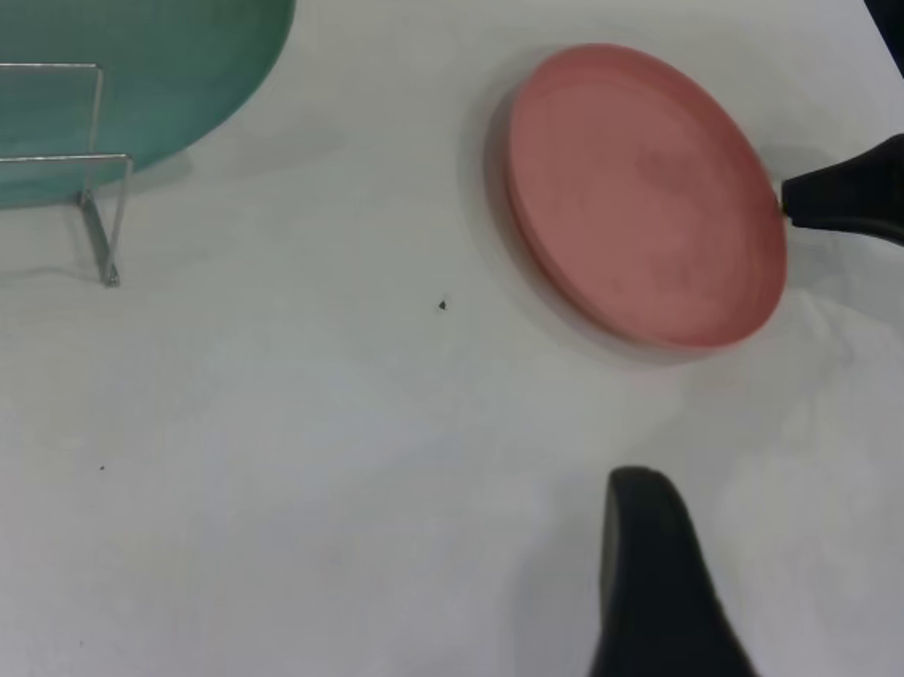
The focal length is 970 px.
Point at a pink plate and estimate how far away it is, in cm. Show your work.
Pixel: (644, 201)
Endpoints: (567, 49), (716, 346)
Apparent size = √((716 - 567)² + (346 - 49)²) = 332 px
Actual size ≈ 13.6 cm
Depth = focal length × actual size / apparent size = 970 × 13.6 / 332 = 39.7 cm
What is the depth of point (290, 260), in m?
0.322
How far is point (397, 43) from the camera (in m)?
0.376
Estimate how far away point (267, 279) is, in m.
0.315
